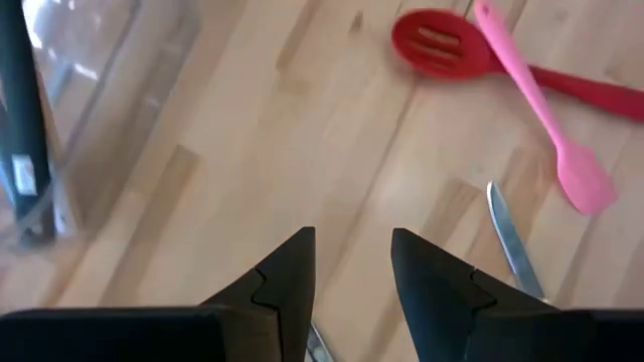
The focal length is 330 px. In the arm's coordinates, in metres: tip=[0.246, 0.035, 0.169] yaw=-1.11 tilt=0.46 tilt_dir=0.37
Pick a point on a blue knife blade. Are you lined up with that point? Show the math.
Blue knife blade: pixel (504, 225)
Where the gripper would land: (328, 228)
Offset right in the image ≈ 0.151 m
Offset up in the image ≈ 0.002 m
Image right, in the arm's axes = (cos(yaw), sin(yaw)) = (cos(-1.11), sin(-1.11)) = (0.445, -0.896)
Image up, in the arm's axes = (-sin(yaw), cos(yaw)) = (0.896, 0.445)
Move = offset right × image right + offset up × image up = 0.151 × (0.445, -0.896) + 0.002 × (0.896, 0.445) = (0.069, -0.134) m
Goal = tip + move = (0.246, 0.035) + (0.069, -0.134) = (0.315, -0.099) m
Length of the move = √(0.069² + (-0.134)²) = 0.151 m
Lined up (within 0.02 m)? 0.151 ≥ 0.02, so no
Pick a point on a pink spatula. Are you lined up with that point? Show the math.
Pink spatula: pixel (585, 177)
Where the gripper would land: (328, 228)
Offset right in the image ≈ 0.219 m
Offset up in the image ≈ 0.043 m
Image right, in the arm's axes = (cos(yaw), sin(yaw)) = (cos(-1.11), sin(-1.11)) = (0.445, -0.896)
Image up, in the arm's axes = (-sin(yaw), cos(yaw)) = (0.896, 0.445)
Move = offset right × image right + offset up × image up = 0.219 × (0.445, -0.896) + 0.043 × (0.896, 0.445) = (0.136, -0.177) m
Goal = tip + move = (0.246, 0.035) + (0.136, -0.177) = (0.382, -0.142) m
Length of the move = √(0.136² + (-0.177)²) = 0.223 m
Lined up (within 0.02 m)? 0.223 ≥ 0.02, so no
